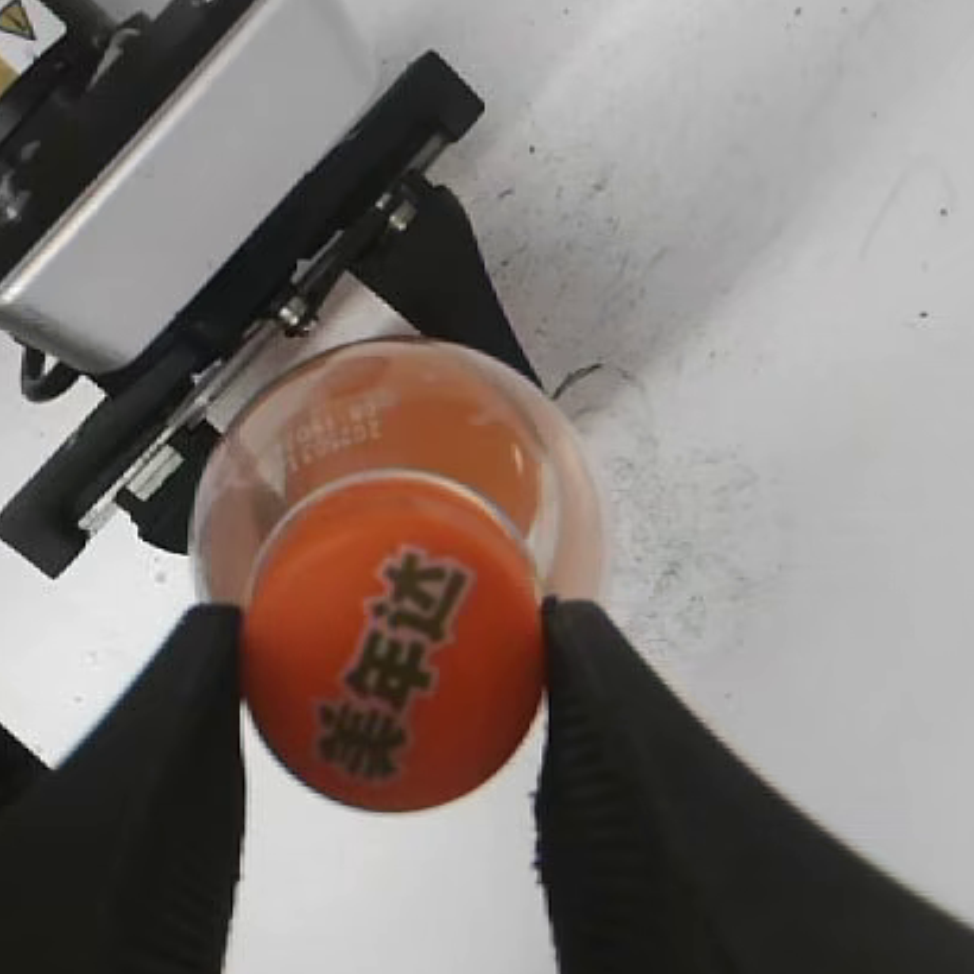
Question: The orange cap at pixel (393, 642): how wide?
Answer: 0.027 m

